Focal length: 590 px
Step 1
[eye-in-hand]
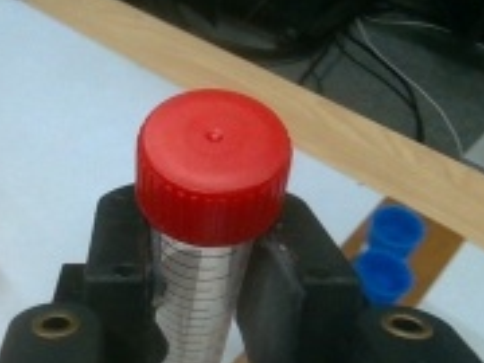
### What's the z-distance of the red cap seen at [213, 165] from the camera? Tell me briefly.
I'd estimate 0.074 m.

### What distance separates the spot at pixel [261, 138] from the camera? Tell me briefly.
It's 0.078 m away.

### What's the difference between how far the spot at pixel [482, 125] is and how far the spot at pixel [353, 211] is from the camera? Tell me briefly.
Close to 1.231 m.

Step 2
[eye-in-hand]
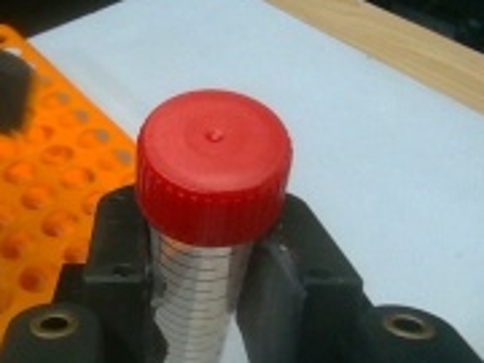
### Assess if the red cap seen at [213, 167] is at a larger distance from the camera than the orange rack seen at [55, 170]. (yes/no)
no

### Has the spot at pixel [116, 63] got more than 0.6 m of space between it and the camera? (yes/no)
no

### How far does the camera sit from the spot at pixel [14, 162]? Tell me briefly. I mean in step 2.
0.295 m or so.

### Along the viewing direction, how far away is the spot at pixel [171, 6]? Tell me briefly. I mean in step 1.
I'd estimate 1.597 m.

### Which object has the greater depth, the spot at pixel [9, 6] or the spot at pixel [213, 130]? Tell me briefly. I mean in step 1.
The spot at pixel [9, 6], it's more distant.

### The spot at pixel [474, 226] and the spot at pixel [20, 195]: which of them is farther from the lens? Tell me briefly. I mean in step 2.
I'd go with the spot at pixel [474, 226].

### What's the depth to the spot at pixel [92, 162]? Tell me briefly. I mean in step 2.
It's about 0.298 m away.

